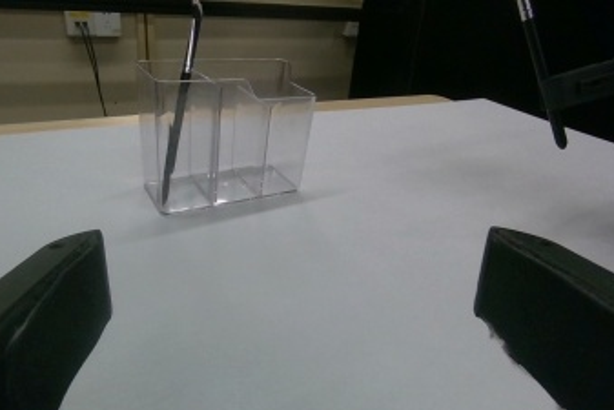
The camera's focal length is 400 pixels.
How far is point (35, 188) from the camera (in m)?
0.320
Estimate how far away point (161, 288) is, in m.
0.237
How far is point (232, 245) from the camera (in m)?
0.280
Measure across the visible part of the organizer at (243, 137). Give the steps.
True size ≈ 11.5 cm
Opposite edges: (224, 61), (232, 201)
Apparent size = √((232 − 224)² + (201 − 61)²) = 140 px
